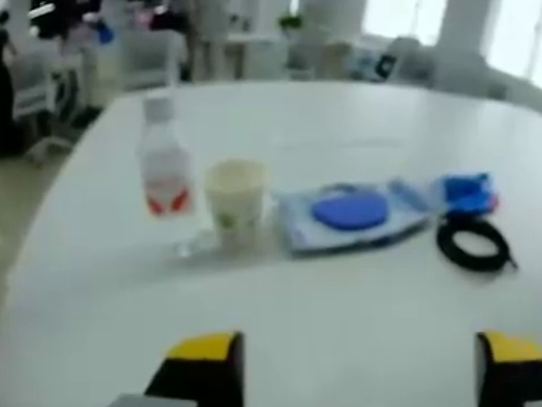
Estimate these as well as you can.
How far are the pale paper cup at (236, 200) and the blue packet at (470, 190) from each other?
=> 0.361 metres
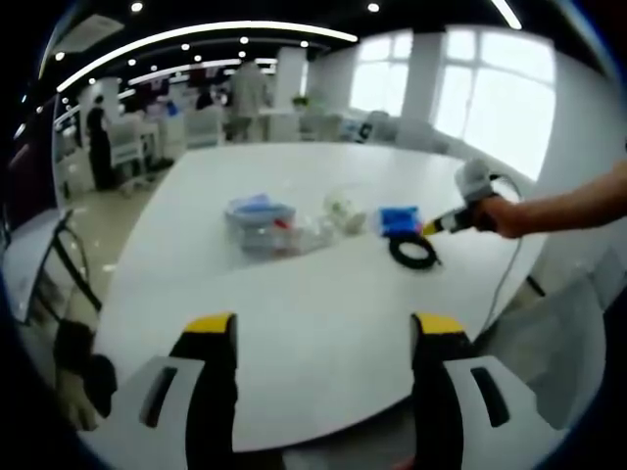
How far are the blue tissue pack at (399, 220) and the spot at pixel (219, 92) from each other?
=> 2.853 metres
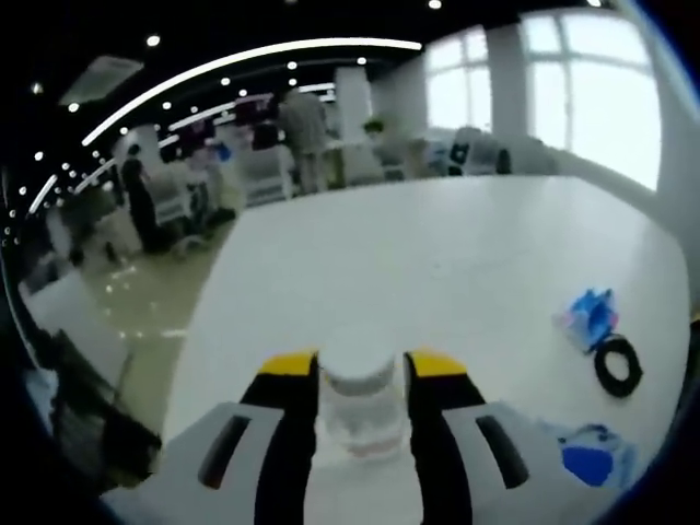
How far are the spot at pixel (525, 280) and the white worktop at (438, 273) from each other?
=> 0.172 metres
